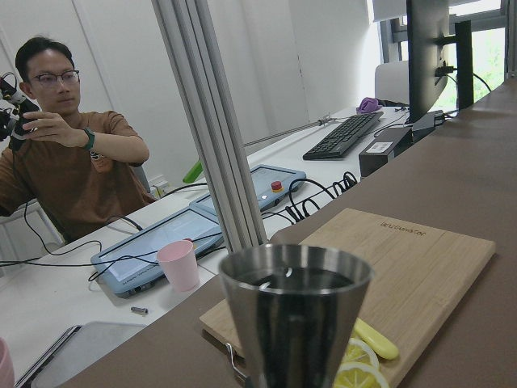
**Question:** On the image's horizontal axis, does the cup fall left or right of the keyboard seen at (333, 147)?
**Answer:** left

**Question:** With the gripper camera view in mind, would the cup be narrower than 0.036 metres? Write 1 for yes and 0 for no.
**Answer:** 0

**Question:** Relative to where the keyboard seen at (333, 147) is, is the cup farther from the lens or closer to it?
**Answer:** closer

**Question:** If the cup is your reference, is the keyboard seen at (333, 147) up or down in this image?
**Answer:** up

